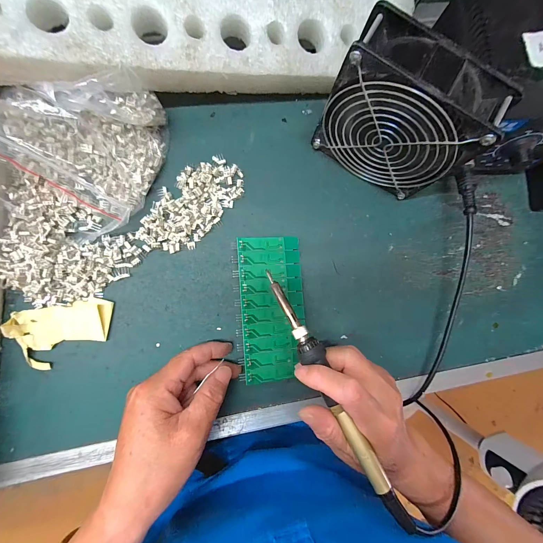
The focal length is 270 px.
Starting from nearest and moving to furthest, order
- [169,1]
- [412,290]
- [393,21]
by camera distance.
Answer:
[393,21] < [169,1] < [412,290]

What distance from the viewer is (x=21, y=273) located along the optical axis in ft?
0.790

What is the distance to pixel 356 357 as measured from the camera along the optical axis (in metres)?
0.208

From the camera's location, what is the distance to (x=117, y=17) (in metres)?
0.213

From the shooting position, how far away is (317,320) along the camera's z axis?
273 mm

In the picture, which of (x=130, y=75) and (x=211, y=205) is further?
(x=211, y=205)

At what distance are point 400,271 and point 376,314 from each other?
0.053 metres

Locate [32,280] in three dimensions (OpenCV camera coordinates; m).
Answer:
(-0.213, 0.008, 0.241)

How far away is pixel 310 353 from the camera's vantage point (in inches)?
8.21

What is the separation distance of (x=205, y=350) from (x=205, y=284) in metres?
0.066

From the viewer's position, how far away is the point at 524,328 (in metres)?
0.294

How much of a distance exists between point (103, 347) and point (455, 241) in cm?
37.8

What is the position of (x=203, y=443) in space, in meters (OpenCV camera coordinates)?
(-0.050, 0.126, 0.195)

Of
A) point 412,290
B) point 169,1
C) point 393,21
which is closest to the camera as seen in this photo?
point 393,21

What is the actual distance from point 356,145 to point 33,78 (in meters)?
0.273

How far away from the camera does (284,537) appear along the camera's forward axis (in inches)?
7.61

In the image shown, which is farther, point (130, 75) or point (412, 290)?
point (412, 290)

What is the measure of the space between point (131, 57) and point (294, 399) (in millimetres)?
332

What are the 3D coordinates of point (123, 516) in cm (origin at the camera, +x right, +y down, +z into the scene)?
(-9.5, 15.7, 17.0)

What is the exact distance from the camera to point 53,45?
20.0 centimetres

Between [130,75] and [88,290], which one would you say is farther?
[88,290]

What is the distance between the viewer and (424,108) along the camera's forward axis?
0.608ft

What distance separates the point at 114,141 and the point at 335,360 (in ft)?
0.939
